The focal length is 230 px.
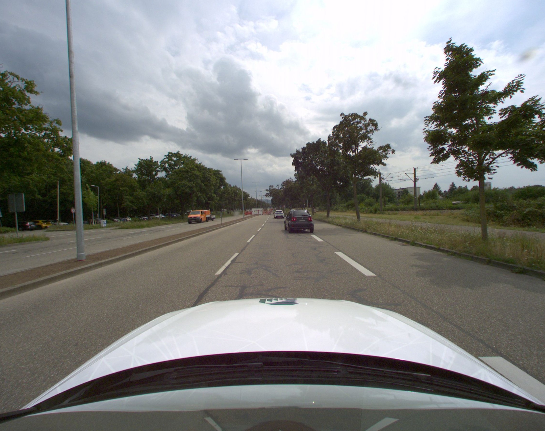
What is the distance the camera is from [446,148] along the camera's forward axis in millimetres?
8957

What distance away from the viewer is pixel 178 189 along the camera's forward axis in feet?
146

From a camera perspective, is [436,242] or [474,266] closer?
[474,266]

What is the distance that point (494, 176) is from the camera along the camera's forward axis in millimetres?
8044

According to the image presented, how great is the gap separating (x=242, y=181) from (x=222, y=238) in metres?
28.4

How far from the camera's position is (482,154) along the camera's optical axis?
7.78 meters

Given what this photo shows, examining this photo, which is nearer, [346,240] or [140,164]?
[346,240]

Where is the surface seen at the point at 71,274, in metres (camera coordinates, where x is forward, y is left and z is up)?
(5.62, 4.76, -1.38)

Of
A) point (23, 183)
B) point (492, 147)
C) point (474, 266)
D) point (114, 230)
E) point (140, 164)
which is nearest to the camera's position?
point (474, 266)

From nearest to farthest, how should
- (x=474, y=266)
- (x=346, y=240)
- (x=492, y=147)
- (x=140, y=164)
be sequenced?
(x=474, y=266), (x=492, y=147), (x=346, y=240), (x=140, y=164)

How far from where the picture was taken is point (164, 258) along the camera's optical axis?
24.7 feet

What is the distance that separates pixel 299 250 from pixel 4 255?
12.8 metres

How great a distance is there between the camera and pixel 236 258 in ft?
24.5

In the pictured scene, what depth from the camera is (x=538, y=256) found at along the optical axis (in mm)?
5477

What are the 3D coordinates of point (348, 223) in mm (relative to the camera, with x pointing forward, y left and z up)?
(19287, -6320, -627)

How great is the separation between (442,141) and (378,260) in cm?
572

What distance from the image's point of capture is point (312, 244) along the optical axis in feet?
32.8

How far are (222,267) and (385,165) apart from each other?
1625cm

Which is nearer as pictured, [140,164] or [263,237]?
[263,237]

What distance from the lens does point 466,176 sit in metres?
8.25

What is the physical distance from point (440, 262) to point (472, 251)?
63.0 inches

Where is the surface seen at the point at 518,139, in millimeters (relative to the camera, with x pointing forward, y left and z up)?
(6488, -6987, 2131)

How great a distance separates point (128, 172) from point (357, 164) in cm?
5050
